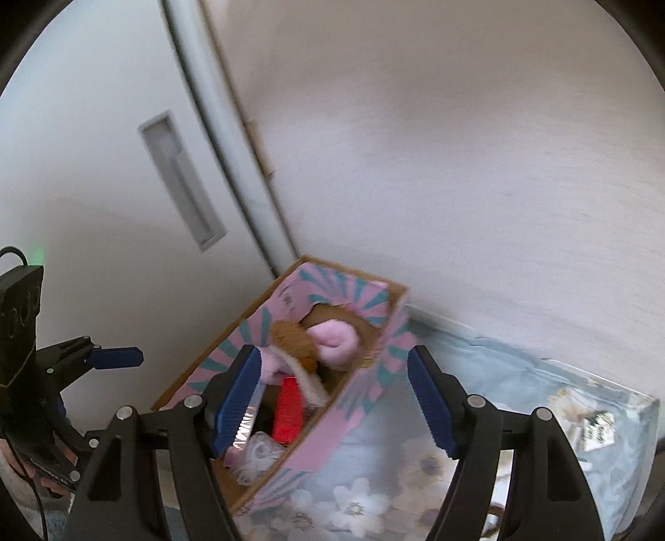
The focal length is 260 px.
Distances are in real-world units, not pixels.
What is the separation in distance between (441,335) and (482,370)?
0.072 metres

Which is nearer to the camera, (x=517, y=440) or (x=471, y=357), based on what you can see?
(x=517, y=440)

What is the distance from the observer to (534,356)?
0.222 metres

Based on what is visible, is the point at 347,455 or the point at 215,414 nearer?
the point at 215,414

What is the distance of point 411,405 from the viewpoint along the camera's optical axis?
25.2 centimetres

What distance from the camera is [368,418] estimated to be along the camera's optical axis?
256mm

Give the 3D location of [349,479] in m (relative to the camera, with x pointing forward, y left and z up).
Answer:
(0.208, -0.020, -0.212)

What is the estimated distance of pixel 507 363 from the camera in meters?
0.242

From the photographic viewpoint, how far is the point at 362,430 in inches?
9.72

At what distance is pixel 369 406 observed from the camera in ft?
0.856

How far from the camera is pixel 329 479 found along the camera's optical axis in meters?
0.212

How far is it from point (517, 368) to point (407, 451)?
16.2 centimetres

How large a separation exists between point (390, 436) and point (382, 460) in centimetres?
2.9

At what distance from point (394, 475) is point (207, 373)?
252mm

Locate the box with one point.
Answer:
[365,399]

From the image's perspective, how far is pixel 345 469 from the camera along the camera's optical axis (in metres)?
0.218

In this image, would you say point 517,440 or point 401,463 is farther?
point 401,463

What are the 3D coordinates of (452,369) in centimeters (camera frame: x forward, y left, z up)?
(26.6, -14.5, -10.9)

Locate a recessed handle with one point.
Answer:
(182,183)
